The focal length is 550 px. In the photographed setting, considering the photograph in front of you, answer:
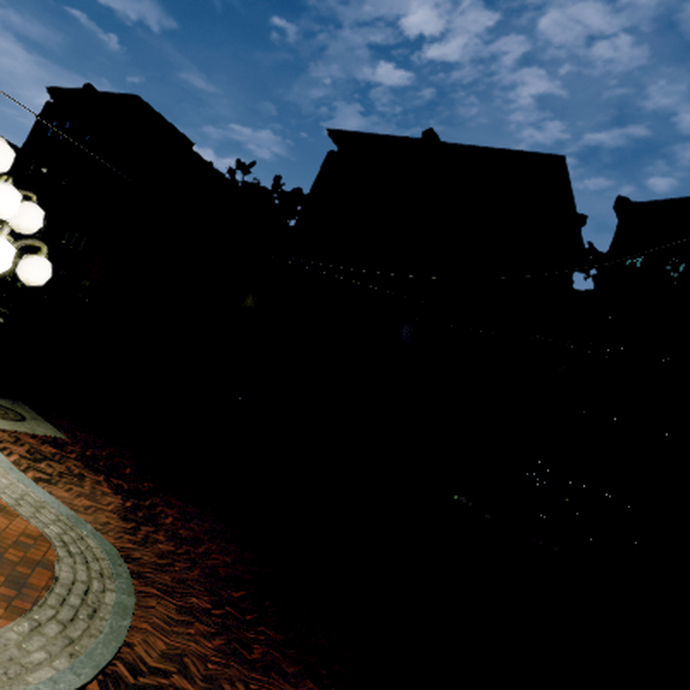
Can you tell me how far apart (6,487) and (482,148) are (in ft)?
71.2

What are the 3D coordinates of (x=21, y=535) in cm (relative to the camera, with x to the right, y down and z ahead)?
(-399, 232, 671)

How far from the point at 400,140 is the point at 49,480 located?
71.0 ft

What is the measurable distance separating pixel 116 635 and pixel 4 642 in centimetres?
111

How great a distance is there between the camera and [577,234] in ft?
90.5

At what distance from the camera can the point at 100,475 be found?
10131mm

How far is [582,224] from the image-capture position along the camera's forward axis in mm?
26547

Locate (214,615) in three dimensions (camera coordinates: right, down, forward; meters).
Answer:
(-1.69, 3.41, 7.17)

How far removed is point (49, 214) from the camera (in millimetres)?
35720

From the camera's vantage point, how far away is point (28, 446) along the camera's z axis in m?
9.87

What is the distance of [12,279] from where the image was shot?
115ft

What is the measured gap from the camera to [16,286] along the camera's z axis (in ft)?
114

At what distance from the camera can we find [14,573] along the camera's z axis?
5.90 metres

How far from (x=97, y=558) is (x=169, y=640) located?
1589 mm

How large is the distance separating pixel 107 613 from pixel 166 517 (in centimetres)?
372

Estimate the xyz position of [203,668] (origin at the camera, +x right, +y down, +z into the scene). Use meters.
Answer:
(-1.51, 3.39, 5.96)

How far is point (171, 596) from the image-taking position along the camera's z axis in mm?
7113

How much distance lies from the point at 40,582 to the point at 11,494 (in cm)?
198
